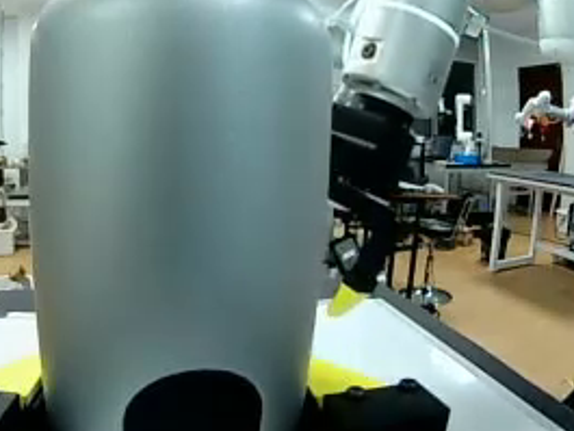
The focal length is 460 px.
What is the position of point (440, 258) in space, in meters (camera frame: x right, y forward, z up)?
(1.332, 3.771, -0.373)

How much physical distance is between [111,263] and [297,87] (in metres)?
0.041

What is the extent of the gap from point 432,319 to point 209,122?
2.098ft

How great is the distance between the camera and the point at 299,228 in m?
0.079

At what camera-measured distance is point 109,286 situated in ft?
0.222

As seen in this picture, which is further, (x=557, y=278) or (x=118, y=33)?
(x=557, y=278)

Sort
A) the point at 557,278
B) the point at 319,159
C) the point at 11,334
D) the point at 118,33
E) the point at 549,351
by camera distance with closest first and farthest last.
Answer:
the point at 118,33, the point at 319,159, the point at 11,334, the point at 549,351, the point at 557,278

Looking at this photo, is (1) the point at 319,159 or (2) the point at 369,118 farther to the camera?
(2) the point at 369,118

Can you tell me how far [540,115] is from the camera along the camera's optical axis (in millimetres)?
3259

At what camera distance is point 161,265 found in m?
0.068

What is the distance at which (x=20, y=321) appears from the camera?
0.539m

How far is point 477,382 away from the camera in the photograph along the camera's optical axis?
46.0cm

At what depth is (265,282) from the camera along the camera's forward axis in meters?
0.076

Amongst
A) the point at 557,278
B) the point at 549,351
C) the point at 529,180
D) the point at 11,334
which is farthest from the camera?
the point at 557,278

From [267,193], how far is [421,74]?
1.141 feet

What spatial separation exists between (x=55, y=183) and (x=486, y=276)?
3643mm

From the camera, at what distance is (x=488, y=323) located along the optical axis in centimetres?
245.8

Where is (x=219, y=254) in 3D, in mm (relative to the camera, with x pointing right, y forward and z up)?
(-10, 70, -6)

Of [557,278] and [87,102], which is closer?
[87,102]

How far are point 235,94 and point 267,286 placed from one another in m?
0.032

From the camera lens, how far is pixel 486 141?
4.518 meters

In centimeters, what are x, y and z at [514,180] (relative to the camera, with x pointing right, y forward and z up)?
(165.2, 299.7, 21.6)

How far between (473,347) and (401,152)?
1.002ft
